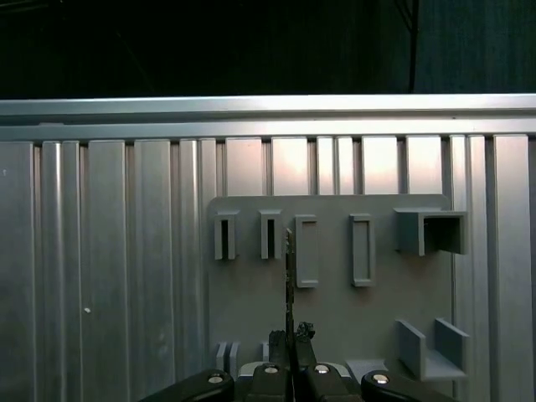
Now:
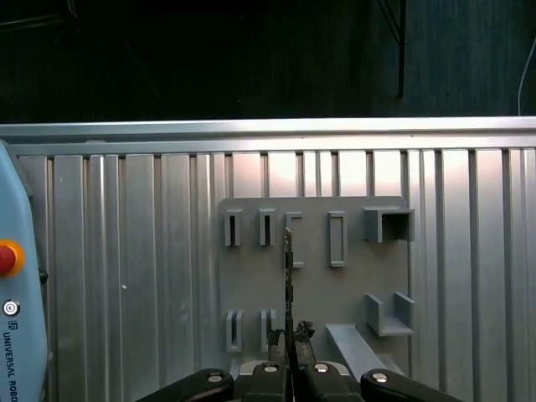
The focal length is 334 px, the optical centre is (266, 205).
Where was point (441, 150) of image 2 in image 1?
[493, 135]
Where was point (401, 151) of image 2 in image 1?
[442, 136]
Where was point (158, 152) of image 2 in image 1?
[131, 137]
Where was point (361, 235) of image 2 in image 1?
[392, 245]
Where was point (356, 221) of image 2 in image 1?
[385, 227]
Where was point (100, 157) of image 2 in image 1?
[56, 143]
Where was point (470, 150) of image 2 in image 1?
[530, 136]
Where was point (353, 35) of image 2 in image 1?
[361, 24]
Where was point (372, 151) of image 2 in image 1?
[404, 136]
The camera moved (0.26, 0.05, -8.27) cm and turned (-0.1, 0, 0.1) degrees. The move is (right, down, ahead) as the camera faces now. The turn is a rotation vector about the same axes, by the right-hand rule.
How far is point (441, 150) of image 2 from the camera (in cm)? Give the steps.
Match in image 1: (493, 135)
Lens distortion: small
Corrected for the turn = (493, 135) rotated by (0.1, 0, -0.1) degrees = (493, 134)
Disparity in x = 493 − 441 = 52 px
Pixels from centre = 493 − 266 = 227 px
Depth = (focal length × move right − pixels from centre × move ahead) ÷ disparity = (334 × 0.26 − 227 × (-8.27)) ÷ 52 = (86.84 − (-1877.29)) ÷ 52 = 1964.13 ÷ 52 = 37.8 cm
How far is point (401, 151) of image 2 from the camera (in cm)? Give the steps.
Match in image 1: (442, 136)
Lens distortion: small
Corrected for the turn = (442, 136) rotated by (0.1, 0, -0.1) degrees = (442, 135)
Disparity in x = 442 − 401 = 41 px
Pixels from centre = 442 − 266 = 176 px
Depth = (focal length × move right − pixels from centre × move ahead) ÷ disparity = (334 × 0.26 − 176 × (-8.27)) ÷ 41 = (86.84 − (-1455.52)) ÷ 41 = 1542.36 ÷ 41 = 37.6 cm
